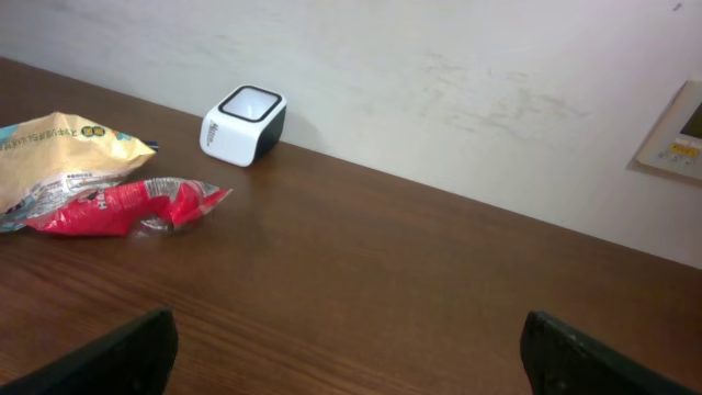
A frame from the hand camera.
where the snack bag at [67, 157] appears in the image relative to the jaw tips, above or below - Above.
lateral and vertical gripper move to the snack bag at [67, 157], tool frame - 28.7 centimeters to the left and 4.2 centimeters down.
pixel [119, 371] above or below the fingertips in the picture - Below.
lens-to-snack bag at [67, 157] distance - 35.8 centimeters.
